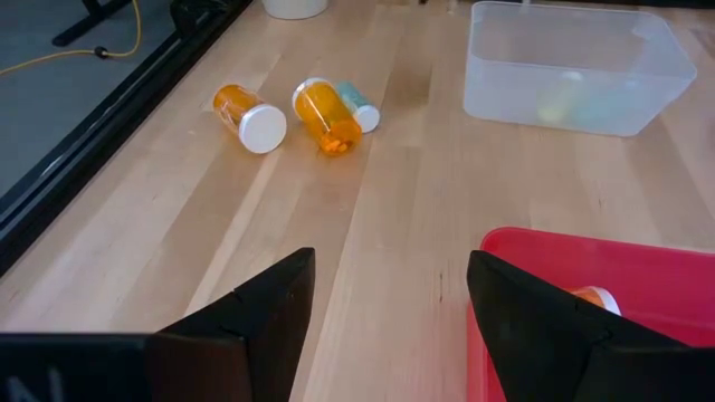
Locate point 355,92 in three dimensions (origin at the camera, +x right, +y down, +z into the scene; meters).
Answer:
(-0.005, -0.112, 0.359)

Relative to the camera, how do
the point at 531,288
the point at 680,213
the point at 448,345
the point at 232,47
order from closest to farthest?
the point at 531,288 → the point at 448,345 → the point at 680,213 → the point at 232,47

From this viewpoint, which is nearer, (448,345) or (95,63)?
(448,345)

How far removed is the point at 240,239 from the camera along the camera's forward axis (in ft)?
0.922

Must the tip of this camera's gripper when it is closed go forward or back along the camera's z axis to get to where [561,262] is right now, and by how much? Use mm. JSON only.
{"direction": "forward", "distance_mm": 106}

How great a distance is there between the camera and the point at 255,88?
40.8 centimetres

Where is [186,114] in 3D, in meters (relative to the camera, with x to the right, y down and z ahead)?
(-0.185, -0.096, 0.380)

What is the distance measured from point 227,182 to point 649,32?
1.476 feet

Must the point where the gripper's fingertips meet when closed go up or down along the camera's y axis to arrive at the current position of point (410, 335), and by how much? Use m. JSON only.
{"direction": "down", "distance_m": 0.066}

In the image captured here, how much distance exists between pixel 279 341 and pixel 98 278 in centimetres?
25.4

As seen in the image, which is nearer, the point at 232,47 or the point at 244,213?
the point at 244,213

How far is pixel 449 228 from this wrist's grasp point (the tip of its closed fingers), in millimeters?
187

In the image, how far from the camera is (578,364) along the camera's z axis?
0.195ft

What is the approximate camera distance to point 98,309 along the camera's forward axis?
0.245m

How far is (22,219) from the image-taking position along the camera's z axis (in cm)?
27.4

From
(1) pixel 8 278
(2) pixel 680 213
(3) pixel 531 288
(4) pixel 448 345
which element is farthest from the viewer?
(2) pixel 680 213

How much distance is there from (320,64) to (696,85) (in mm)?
434

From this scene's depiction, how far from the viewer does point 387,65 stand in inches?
17.25

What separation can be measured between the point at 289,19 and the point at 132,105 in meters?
0.260

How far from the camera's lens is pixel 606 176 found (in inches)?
12.61

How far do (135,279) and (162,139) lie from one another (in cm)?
15.7

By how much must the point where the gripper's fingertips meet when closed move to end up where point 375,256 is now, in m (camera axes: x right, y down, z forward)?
(0.001, 0.019, 0.162)

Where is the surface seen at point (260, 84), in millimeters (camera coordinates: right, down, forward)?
(-115, -139, 415)

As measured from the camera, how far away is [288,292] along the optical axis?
3.12 inches

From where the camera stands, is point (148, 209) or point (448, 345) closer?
point (448, 345)

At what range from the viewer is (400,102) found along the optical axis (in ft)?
1.286

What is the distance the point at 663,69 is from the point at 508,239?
283 millimetres
